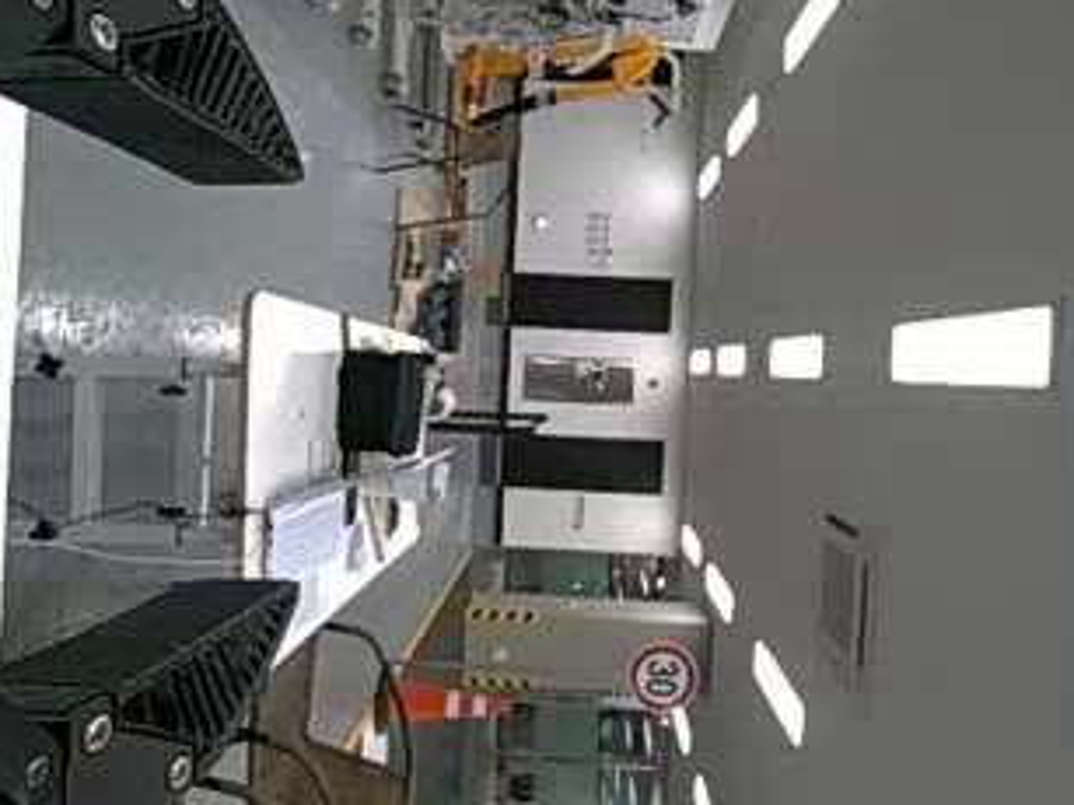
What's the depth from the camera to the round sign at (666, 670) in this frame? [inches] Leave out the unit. 200.6
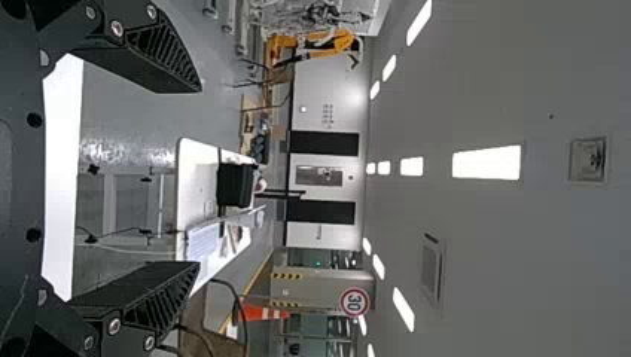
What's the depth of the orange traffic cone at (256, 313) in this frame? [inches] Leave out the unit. 183.3
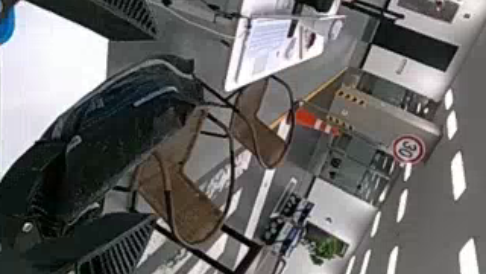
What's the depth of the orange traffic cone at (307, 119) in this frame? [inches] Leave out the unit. 194.1
